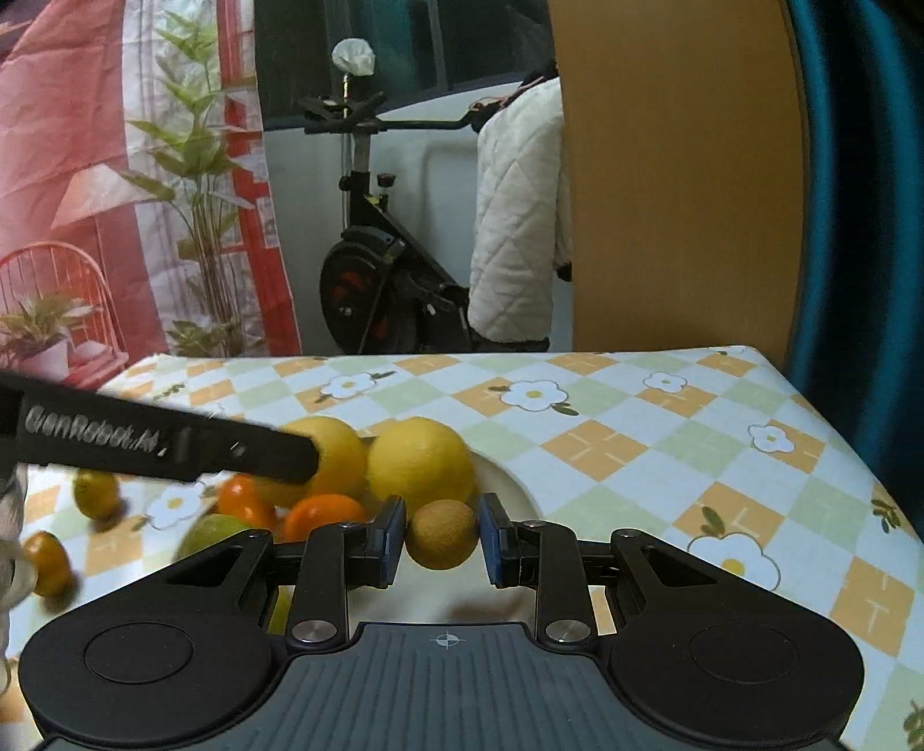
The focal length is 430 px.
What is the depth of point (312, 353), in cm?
158.3
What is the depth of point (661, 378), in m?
0.36
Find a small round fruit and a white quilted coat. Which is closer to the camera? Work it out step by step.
Small round fruit: pixel (440, 538), depth ≈ 12.7 cm
White quilted coat: pixel (524, 201), depth ≈ 65.2 cm
Comparison: 12.7 < 65.2
Closer to the camera: small round fruit
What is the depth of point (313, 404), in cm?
38.8
